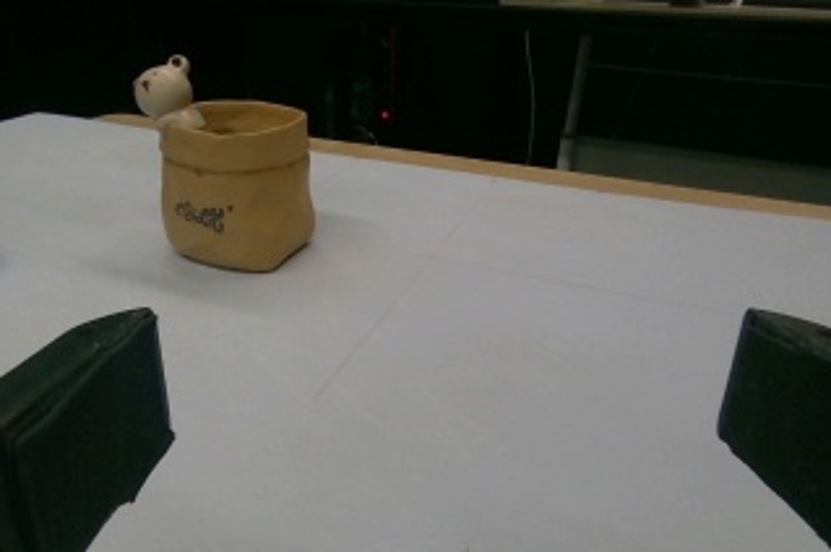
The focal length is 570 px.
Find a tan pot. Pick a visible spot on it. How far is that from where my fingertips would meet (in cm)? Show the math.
Where the fingertips would meet: at (439, 345), depth ≈ 11.2 cm
Tan pot: at (235, 191), depth ≈ 28.6 cm
Ahead = object depth − fingertip depth = 28.6 − 11.2 = 17.4 cm
Right of the fingertips ≈ -8.9 cm
Down from the fingertips ≈ -6.8 cm
Distance = √(ahead² + right² + down²) = √(17.4² + (-8.9)² + (-6.8)²) = 20.7 cm
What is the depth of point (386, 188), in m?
0.43
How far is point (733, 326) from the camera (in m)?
0.27
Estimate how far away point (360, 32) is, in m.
1.97
